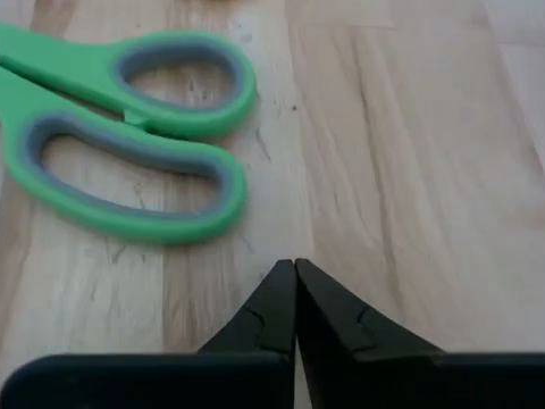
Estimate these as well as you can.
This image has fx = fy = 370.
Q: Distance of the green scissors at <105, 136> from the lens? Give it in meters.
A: 0.110 meters
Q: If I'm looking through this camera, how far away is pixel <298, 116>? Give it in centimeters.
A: 13.5 centimeters
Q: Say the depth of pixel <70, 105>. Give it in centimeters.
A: 11.0 centimeters
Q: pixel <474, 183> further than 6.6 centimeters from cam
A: Yep
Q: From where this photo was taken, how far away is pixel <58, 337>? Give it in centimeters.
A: 9.4 centimeters
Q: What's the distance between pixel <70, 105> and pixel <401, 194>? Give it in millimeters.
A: 112 millimeters
